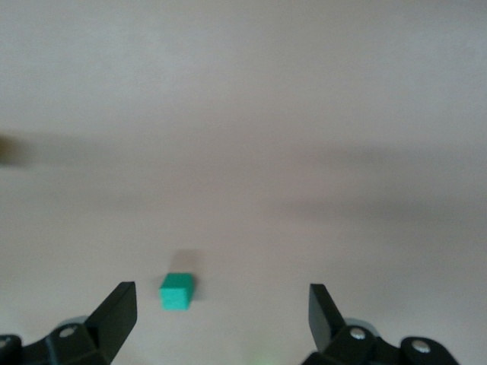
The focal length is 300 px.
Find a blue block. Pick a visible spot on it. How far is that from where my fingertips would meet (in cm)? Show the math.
Where the fingertips would meet: at (226, 290), depth ~ 16.4 cm
Blue block: at (176, 289), depth ~ 53.6 cm
Ahead = object depth - fingertip depth = 53.6 - 16.4 = 37.2 cm
Right of the fingertips ~ -11.4 cm
Down from the fingertips ~ 13.4 cm
Total distance = sqrt(ahead**2 + right**2 + down**2) = sqrt(37.2**2 + (-11.4)**2 + 13.4**2) = 41.2 cm
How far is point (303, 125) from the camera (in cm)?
48.0
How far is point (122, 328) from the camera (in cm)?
13.4
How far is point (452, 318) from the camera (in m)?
0.576
